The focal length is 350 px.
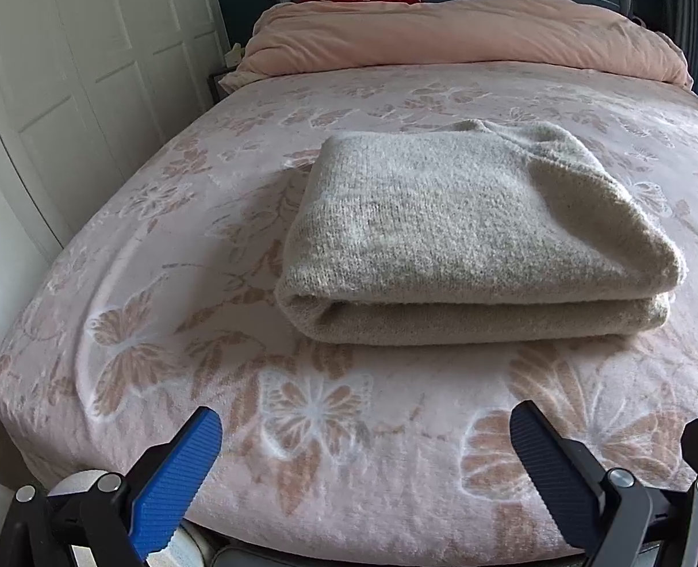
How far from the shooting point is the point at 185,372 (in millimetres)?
203

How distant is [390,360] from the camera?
0.192m

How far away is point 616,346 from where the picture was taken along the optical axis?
0.557 ft

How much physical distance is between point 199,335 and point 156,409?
2.33 inches

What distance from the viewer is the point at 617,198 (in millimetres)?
159

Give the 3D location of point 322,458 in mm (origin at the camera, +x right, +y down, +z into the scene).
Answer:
(-14, 86, 160)

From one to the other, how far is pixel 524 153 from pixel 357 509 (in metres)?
0.243

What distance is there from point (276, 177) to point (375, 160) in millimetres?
186

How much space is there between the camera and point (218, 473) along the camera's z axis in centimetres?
15.9

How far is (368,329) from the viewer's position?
0.616 ft

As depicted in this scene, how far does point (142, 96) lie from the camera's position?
44.08 inches

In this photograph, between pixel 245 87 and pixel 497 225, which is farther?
pixel 245 87

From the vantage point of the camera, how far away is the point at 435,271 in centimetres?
16.4

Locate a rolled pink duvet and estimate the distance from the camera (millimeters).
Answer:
[456, 38], 760 millimeters

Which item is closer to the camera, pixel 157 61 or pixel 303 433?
pixel 303 433

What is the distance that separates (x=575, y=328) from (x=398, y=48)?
2.949 feet

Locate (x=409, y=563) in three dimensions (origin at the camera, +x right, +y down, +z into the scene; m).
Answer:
(0.027, 0.133, 0.129)

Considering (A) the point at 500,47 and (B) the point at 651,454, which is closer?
(B) the point at 651,454
